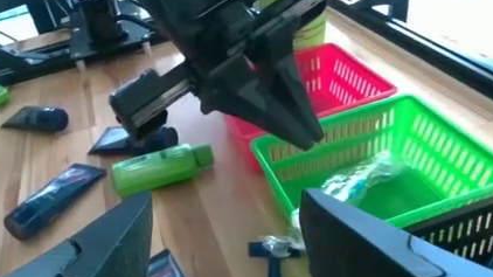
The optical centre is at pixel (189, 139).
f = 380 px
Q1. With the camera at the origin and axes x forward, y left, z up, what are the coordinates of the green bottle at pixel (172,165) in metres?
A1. 0.355, 0.023, -0.025

